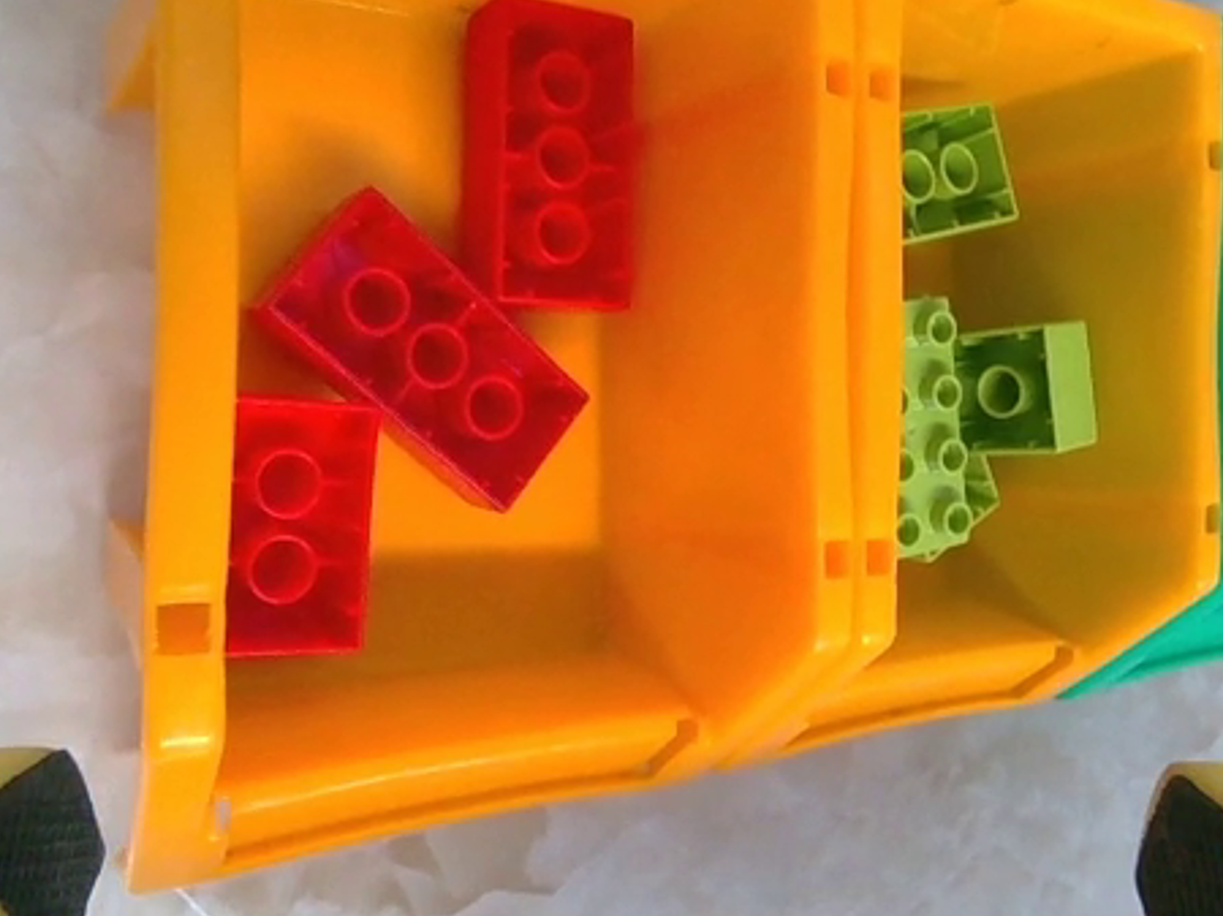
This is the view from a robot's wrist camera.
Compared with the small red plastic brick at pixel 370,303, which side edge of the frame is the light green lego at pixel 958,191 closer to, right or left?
right
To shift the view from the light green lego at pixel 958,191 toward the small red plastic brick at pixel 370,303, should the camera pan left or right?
left
